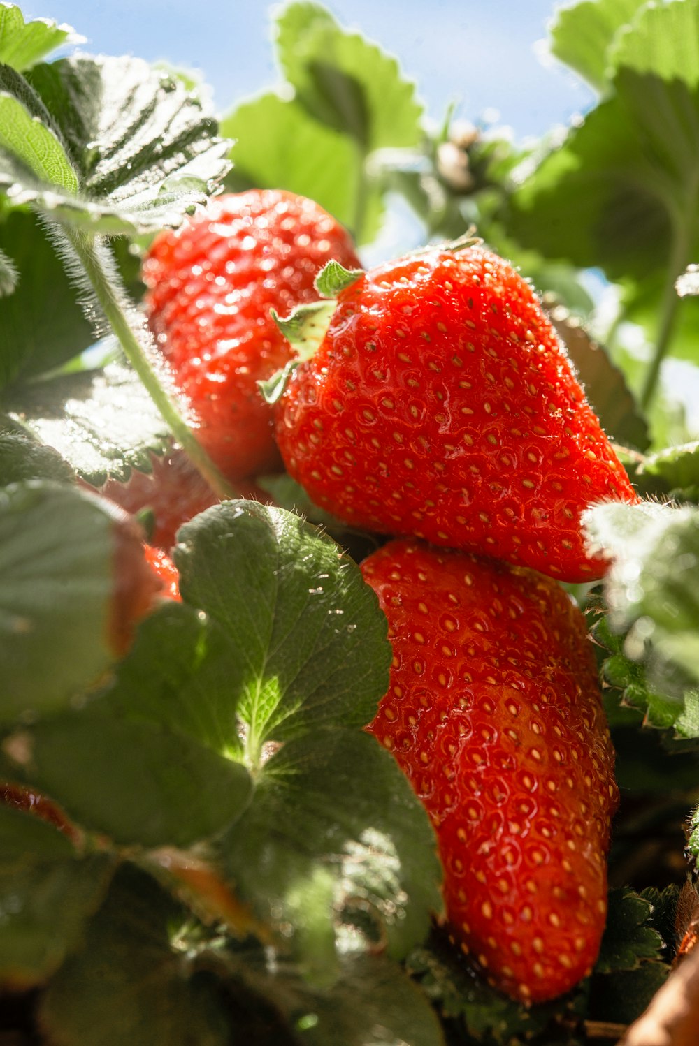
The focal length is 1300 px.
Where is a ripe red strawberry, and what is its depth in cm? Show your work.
Pixel: (500, 755)
Endpoints: (450, 551), (557, 993)
Size in pixels = √((557 - 450)² + (993 - 551)²) = 455 px
Real size ≈ 4.2 cm
Depth = focal length × real size / size in pixels = 1300 × 4.2 / 455 = 12.0 cm
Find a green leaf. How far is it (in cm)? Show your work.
Pixel: (286, 621)
Endpoints: (216, 505), (351, 725)
Size in pixels = √((351 - 216)² + (725 - 505)²) = 258 px
Real size ≈ 2.2 cm
Depth = focal length × real size / size in pixels = 1300 × 2.2 / 258 = 11.1 cm
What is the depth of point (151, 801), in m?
0.09
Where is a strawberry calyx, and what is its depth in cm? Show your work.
Pixel: (299, 339)
Endpoints: (265, 401), (340, 266)
Size in pixels = √((340 - 265)² + (401 - 266)²) = 154 px
Real size ≈ 1.6 cm
Depth = focal length × real size / size in pixels = 1300 × 1.6 / 154 = 13.5 cm
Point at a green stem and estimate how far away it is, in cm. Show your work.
Pixel: (140, 352)
Endpoints: (67, 226), (222, 498)
Size in pixels = √((222 - 67)² + (498 - 226)²) = 313 px
Real size ≈ 3.3 cm
Depth = focal length × real size / size in pixels = 1300 × 3.3 / 313 = 13.7 cm
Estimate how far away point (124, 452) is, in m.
0.14
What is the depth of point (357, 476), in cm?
13.4
